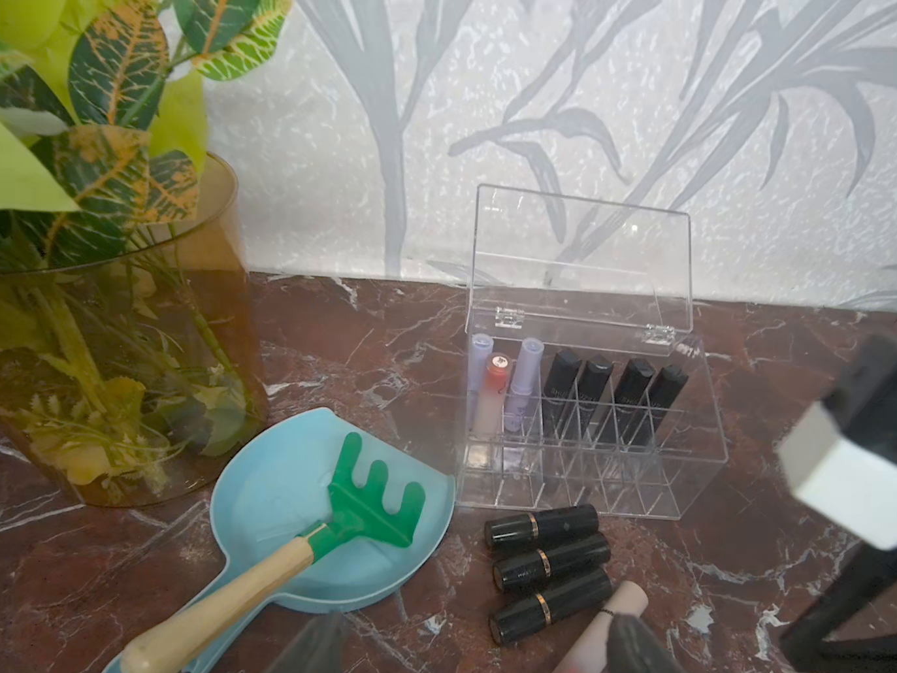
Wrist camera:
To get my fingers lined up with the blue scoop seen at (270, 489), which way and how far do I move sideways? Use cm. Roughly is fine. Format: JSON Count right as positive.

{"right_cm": -14}

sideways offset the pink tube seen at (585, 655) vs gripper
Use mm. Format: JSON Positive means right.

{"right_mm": 63}

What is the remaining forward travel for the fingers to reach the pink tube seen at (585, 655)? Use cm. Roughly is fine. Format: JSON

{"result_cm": 9}

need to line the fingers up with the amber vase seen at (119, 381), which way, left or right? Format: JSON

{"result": "left"}

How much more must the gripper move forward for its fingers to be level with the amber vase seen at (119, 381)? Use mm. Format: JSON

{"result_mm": 152}

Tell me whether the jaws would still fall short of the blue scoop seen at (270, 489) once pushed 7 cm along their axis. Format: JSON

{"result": true}

